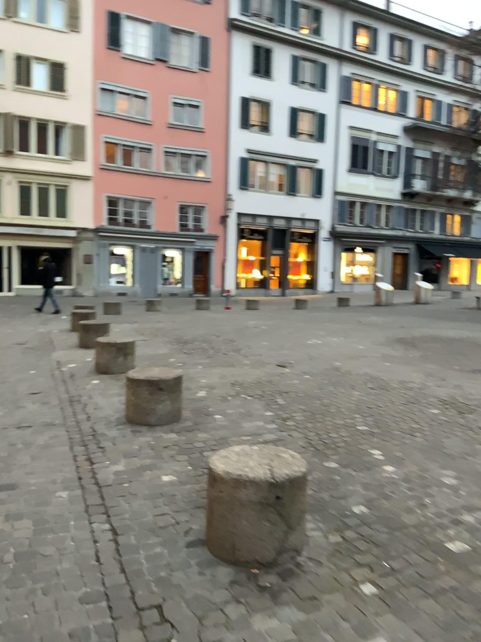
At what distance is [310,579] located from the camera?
2.28m

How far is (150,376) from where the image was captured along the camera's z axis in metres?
4.46

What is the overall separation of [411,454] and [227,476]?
1.88 meters

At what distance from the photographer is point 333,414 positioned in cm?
466

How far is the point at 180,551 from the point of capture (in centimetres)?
247

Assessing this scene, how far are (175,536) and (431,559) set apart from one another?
120 cm

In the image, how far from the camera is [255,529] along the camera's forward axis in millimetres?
2355

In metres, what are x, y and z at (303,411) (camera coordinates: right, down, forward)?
(0.56, 0.85, 4.69)

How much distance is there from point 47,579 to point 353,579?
129 cm

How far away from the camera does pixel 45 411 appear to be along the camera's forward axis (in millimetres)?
4434

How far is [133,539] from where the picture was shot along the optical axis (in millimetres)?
2576

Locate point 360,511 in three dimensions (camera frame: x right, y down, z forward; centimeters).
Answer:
(66, 107, 291)

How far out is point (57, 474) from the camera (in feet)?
10.8

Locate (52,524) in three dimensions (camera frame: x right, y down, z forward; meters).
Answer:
(-0.94, 1.05, 2.69)

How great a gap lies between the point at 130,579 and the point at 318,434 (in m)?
2.20

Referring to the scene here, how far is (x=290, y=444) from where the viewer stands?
3992 mm

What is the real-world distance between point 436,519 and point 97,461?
2096 millimetres
